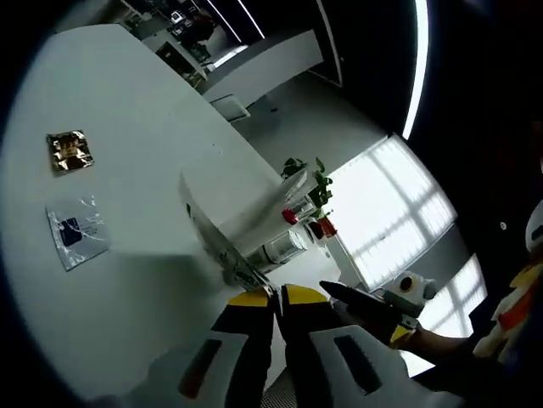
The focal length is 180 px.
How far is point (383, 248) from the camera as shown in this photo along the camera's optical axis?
2.084m

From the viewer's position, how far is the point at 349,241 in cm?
230.6

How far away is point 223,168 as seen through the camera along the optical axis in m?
0.523

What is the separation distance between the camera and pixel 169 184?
25.5 cm

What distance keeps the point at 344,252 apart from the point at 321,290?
179.7 centimetres

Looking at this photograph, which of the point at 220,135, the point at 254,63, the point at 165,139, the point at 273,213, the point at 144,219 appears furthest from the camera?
the point at 254,63

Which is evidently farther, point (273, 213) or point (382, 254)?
point (382, 254)

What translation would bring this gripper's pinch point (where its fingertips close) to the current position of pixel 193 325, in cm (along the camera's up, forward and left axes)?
(-8.0, 2.0, 8.6)

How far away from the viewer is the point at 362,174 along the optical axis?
8.007 feet

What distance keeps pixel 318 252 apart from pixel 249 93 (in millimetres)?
2668

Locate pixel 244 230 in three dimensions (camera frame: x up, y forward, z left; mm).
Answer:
(-38, 242, 42)

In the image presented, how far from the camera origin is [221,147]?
631mm

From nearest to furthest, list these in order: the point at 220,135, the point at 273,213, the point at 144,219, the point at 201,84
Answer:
1. the point at 144,219
2. the point at 273,213
3. the point at 220,135
4. the point at 201,84

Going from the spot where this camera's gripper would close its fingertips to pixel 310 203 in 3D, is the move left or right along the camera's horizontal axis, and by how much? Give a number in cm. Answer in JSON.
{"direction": "right", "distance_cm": 5.8}

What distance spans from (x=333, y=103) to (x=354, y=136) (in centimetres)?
83.9

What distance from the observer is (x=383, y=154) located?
2.371 metres

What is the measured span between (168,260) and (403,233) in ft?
8.786

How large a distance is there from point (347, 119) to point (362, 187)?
124.9cm

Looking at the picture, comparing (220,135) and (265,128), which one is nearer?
(220,135)

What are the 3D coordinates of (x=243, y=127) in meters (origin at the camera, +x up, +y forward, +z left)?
(1.499, 3.320, 0.628)

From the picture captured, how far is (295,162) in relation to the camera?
1.099 metres

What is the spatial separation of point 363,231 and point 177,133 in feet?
8.065

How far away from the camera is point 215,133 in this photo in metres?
0.664

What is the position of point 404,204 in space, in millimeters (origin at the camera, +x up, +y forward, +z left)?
(-17, 2096, -1855)

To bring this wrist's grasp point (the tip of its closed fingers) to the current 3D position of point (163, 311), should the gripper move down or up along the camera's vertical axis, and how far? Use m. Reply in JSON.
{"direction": "down", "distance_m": 0.056}

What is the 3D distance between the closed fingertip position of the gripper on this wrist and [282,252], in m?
0.103

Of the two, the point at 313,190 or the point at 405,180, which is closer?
the point at 313,190
